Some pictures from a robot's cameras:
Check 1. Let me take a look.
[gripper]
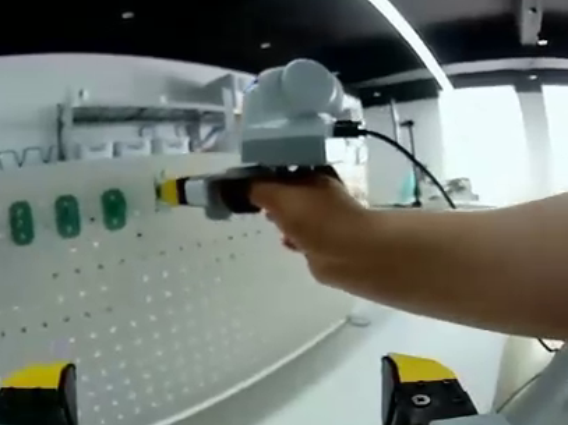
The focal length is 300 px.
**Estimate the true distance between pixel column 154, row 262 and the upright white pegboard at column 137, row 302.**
~0.05 m

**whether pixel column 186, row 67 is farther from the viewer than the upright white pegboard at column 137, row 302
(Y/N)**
Y

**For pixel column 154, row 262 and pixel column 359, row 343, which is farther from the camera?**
pixel column 359, row 343

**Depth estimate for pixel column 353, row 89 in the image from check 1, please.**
~4.94 m

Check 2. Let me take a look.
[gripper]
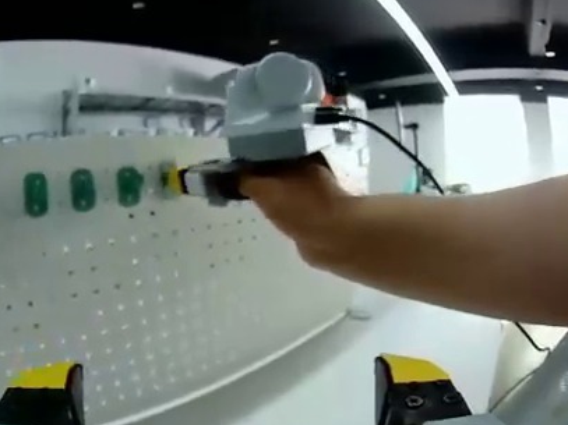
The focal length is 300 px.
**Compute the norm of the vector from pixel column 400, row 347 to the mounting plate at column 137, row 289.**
~0.48 m

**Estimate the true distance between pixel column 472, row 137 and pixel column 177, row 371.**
~5.71 m

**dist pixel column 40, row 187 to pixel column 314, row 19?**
~3.25 m

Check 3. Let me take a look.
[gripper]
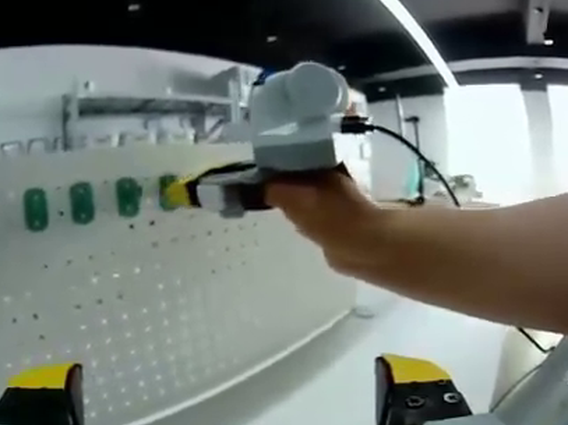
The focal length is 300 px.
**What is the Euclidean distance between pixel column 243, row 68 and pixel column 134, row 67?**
~1.14 m

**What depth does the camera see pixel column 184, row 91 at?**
~2.92 m

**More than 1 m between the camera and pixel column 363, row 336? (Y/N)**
N

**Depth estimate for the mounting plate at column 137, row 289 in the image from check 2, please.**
~0.30 m

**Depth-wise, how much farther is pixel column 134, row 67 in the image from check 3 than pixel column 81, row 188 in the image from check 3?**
~2.22 m

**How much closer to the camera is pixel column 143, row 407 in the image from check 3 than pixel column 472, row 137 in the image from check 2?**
4.17 m

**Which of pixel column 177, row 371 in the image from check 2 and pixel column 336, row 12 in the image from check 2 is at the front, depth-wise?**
pixel column 177, row 371 in the image from check 2

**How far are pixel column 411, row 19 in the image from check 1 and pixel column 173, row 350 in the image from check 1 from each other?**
~3.75 m

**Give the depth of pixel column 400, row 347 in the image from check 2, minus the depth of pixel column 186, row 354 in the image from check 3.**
0.15 m

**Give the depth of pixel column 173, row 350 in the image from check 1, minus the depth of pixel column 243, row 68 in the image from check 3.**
-2.57 m

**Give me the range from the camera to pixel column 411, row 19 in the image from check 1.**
~2.67 m

